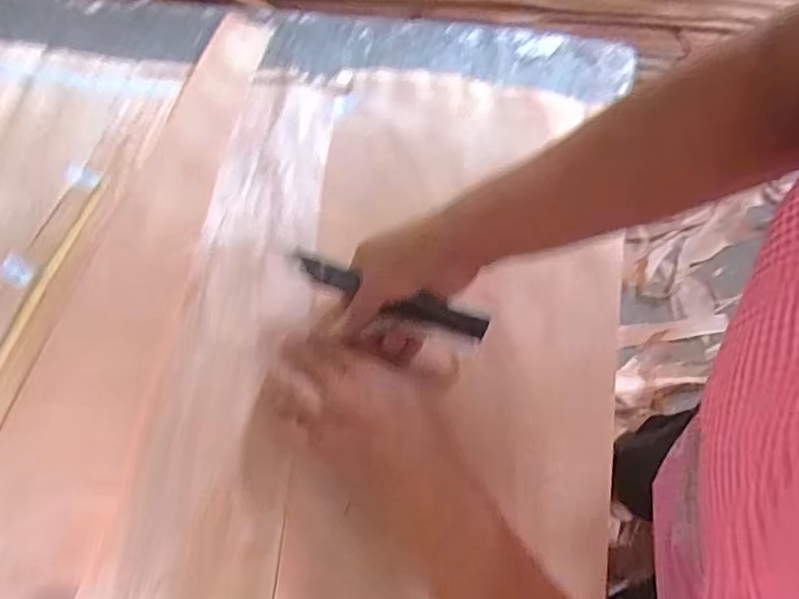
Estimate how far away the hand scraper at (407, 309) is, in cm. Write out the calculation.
Edges: (291, 256), (489, 324)
Actual size: about 15.3 cm
Size in the image = sqrt((489 - 291)^2 + (324 - 256)^2) = 209 px
Focal length: about 600 px
Distance = focal length * actual size / size in the image = 600 * 15.3 / 209 = 43.9 cm
